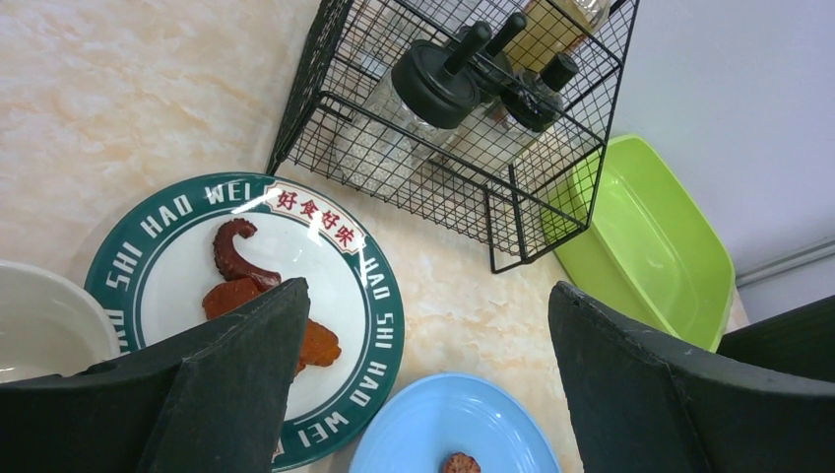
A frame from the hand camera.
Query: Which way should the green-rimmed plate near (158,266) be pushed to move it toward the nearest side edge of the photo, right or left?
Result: Left.
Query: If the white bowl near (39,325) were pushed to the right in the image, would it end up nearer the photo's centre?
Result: Yes.
